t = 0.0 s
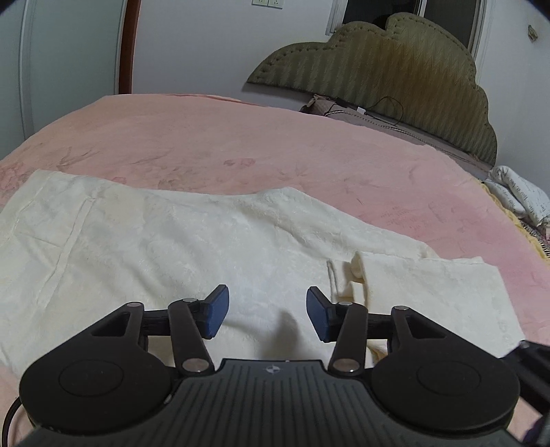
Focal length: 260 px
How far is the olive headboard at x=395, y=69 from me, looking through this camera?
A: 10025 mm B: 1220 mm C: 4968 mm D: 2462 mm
B
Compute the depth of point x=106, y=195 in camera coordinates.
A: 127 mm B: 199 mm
B
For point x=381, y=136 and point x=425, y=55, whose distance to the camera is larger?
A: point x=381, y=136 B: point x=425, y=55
B
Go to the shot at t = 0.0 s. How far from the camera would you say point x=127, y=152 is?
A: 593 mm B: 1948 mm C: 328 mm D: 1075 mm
C
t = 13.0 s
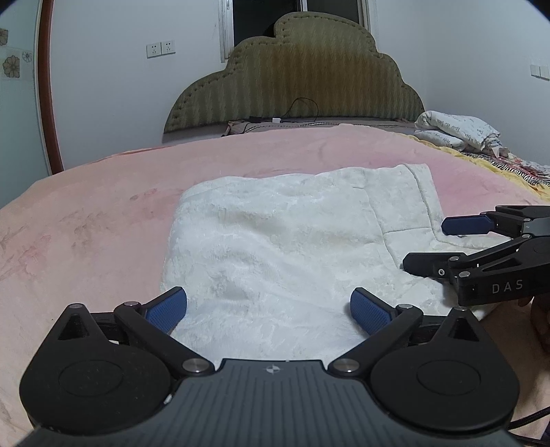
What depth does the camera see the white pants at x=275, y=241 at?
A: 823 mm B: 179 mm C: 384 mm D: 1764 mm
B
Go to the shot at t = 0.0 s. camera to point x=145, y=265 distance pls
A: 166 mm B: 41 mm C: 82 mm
A
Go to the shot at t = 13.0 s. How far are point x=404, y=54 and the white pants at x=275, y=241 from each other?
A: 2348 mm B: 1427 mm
A
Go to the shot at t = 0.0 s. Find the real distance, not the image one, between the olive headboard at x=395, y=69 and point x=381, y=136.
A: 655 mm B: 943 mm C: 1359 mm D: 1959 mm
B
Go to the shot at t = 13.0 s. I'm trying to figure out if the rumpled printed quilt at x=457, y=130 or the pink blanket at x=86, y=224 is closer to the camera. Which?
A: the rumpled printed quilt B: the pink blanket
B
